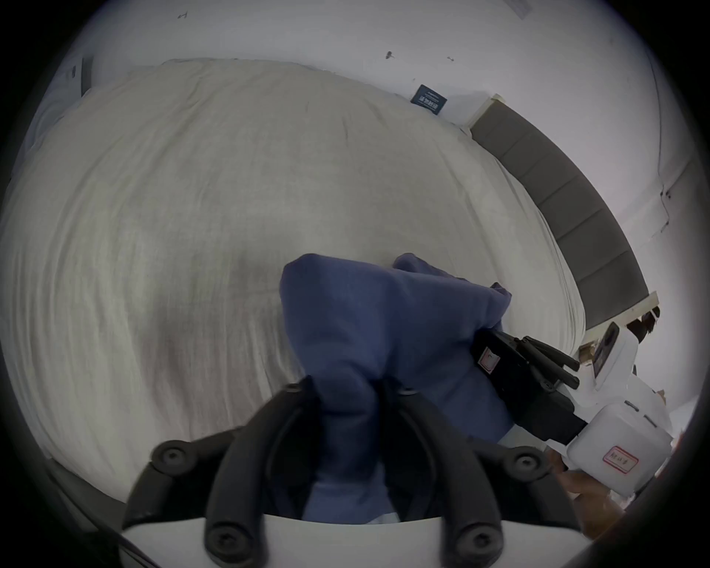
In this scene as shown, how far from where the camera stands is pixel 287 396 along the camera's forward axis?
0.079 meters

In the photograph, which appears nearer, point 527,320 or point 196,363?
point 196,363

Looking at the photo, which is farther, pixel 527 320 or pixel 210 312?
pixel 527 320

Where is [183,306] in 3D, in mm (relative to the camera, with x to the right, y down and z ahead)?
(-108, 13, 104)

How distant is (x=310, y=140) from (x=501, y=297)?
0.279 metres

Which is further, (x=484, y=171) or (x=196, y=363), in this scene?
(x=484, y=171)

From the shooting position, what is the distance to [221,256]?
12.7 cm

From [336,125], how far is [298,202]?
19.9 cm

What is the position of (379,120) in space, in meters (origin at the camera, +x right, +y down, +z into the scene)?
(0.049, -0.336, 0.344)

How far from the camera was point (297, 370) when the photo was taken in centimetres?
12.1

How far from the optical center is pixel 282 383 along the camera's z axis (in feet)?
0.374

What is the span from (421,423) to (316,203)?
184 mm

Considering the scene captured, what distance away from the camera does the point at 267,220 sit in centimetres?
15.4

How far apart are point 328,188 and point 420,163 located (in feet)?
0.705

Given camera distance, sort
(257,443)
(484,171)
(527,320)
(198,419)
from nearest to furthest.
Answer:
(257,443)
(198,419)
(527,320)
(484,171)

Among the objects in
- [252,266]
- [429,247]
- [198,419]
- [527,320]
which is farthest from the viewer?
[527,320]

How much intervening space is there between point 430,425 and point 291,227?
15.9 cm

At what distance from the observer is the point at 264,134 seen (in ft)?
0.638

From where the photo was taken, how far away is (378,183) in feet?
0.776

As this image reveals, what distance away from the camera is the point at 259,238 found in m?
0.145

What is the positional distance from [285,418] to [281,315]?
0.248ft

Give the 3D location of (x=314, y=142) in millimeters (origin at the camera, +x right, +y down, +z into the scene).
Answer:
(-51, -180, 223)

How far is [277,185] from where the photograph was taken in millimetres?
172
